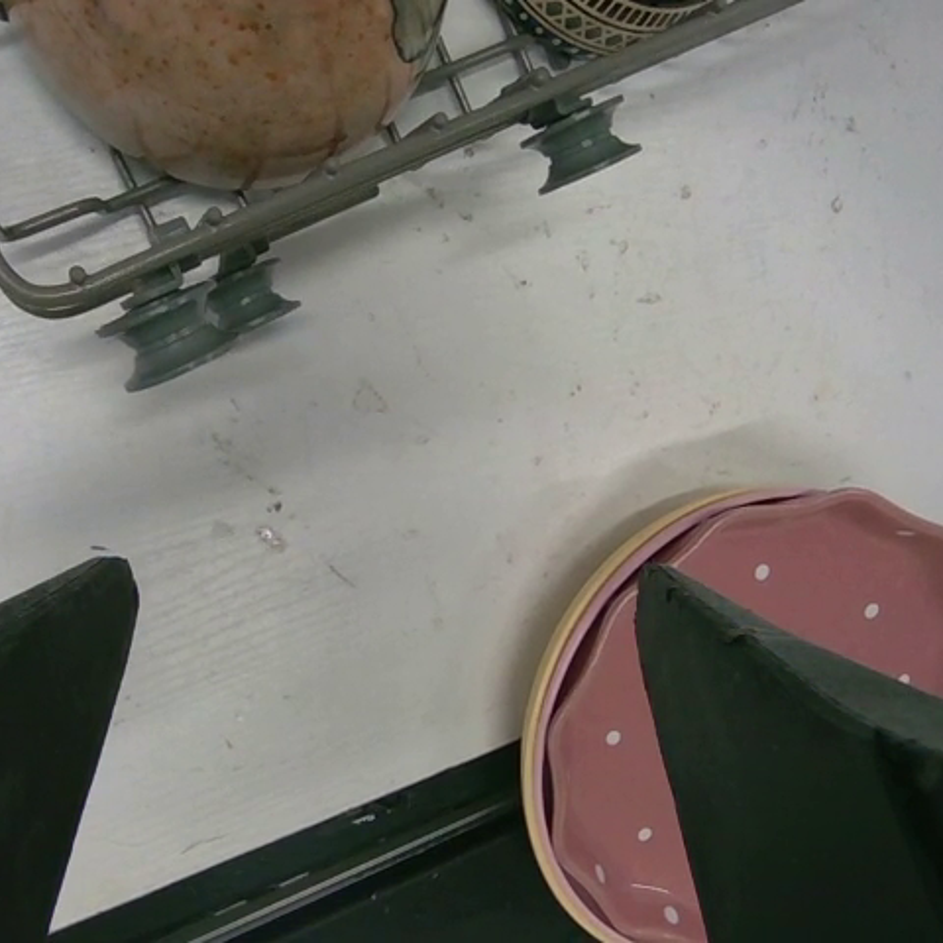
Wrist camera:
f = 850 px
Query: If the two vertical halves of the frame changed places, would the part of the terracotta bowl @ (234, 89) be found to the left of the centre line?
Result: No
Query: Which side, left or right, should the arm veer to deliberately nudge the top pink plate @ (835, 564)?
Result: Right
